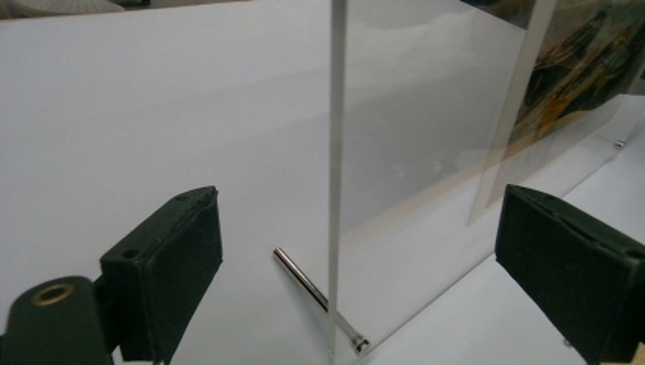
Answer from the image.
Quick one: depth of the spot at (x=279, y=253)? Maybe 182 millimeters.
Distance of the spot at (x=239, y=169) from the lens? Approximately 225 millimeters.
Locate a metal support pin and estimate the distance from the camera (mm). (x=315, y=294), 168 millimeters
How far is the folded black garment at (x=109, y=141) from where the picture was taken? I don't see the folded black garment anywhere in the frame.
